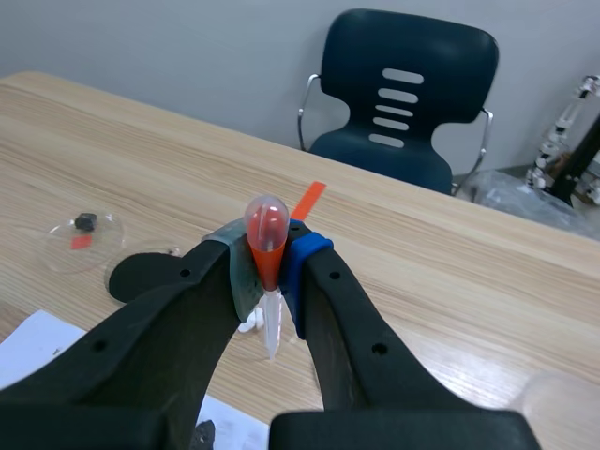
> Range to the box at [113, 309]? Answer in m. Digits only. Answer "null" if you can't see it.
null
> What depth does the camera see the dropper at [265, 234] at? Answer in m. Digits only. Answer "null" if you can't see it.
0.100
